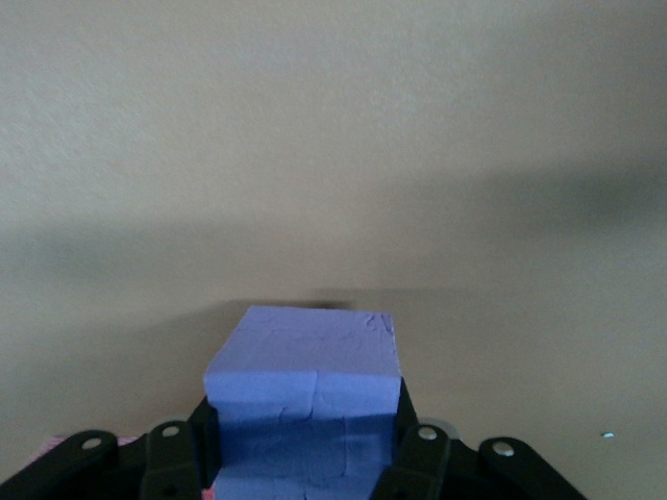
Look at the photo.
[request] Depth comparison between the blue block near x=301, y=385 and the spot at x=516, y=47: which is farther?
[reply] The spot at x=516, y=47.
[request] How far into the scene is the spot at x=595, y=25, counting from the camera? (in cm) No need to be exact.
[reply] ~19cm.
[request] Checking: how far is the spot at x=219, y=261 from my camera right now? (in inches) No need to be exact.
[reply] ~8in.
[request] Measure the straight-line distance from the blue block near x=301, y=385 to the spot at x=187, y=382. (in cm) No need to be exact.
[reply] ~12cm.
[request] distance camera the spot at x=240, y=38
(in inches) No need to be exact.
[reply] ~7in.
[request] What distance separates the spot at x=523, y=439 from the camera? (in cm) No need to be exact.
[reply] ~25cm.
